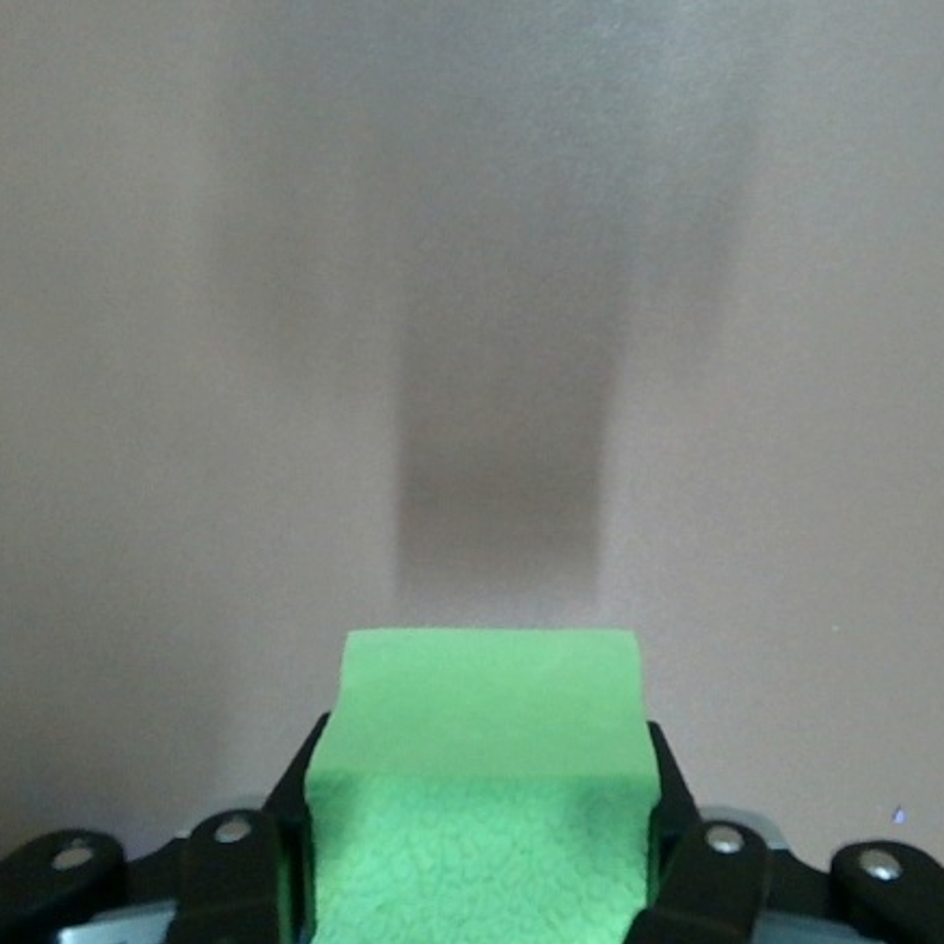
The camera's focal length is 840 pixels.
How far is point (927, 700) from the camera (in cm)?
27.2
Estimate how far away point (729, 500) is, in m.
0.257
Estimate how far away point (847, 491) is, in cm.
25.7
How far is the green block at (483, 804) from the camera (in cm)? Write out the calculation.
Real span ≈ 5.2 cm
Edge pixels: (312, 804), (653, 804)
Span in the image = 653 - 312 = 341 px
Distance = focal length * real span / span in the image = 840 * 5.2 / 341 = 12.8 cm
